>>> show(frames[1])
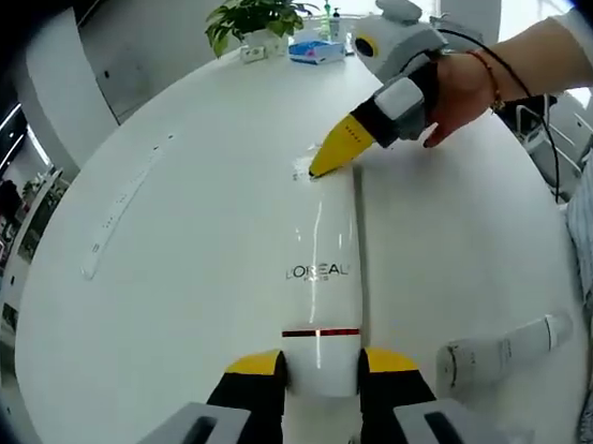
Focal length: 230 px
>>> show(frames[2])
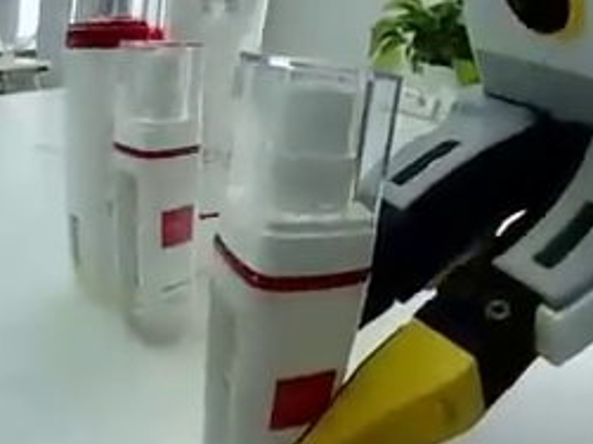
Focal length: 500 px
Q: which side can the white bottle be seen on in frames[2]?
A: left
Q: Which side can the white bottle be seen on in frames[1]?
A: right
